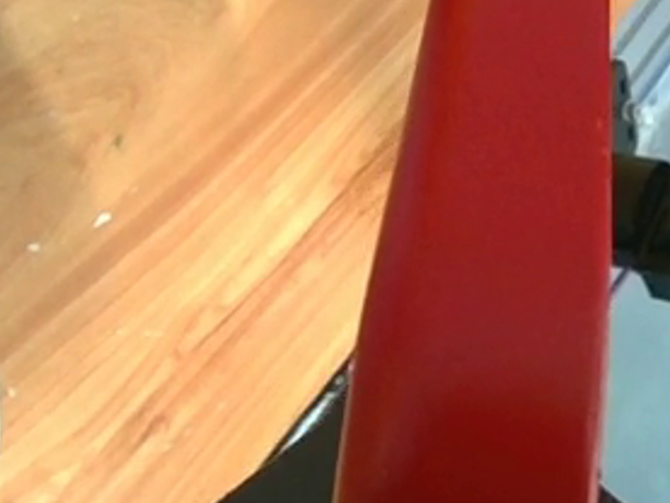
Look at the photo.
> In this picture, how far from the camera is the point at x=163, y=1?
35 cm.
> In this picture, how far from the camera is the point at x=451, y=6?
7 cm.
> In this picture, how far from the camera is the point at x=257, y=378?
43 cm.
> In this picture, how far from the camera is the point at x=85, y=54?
33 cm.
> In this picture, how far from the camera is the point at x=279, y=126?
41 cm.
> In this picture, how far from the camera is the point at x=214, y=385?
41 cm.
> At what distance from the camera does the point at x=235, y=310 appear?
41 cm.
